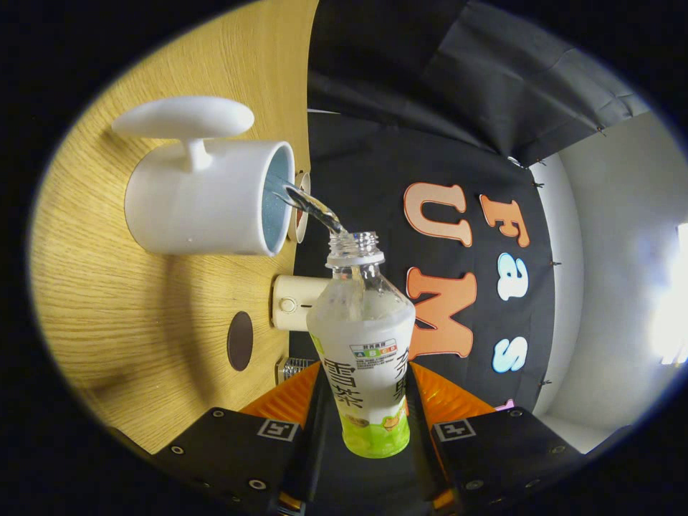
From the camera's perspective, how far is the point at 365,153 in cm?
81.5

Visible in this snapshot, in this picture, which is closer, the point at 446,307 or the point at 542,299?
the point at 446,307

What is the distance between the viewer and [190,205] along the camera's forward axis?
0.067 m

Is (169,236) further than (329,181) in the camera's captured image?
No

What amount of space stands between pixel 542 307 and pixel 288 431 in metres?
1.304

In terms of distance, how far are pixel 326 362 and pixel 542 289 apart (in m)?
1.266

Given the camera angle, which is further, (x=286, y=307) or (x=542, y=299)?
(x=542, y=299)

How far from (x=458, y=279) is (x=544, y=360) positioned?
87.4 cm

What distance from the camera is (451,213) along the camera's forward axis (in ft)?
2.682

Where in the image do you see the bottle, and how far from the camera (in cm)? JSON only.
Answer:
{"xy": [363, 337], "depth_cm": 9.1}

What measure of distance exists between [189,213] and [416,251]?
743 millimetres

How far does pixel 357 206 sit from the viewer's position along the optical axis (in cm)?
76.8

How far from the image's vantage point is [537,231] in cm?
94.9

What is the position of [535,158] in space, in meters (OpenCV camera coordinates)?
(1.069, -0.689, 0.888)

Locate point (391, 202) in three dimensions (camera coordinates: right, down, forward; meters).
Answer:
(0.162, -0.223, 0.787)

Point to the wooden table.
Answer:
(120,308)

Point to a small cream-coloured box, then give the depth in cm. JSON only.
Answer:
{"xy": [295, 302], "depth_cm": 41.9}

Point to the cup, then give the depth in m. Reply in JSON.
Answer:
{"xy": [209, 197], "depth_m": 0.068}

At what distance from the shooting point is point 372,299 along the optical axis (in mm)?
98

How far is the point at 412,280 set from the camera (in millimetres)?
723

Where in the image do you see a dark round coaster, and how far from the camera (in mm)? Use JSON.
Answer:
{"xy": [239, 340], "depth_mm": 262}

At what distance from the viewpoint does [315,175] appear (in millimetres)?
776
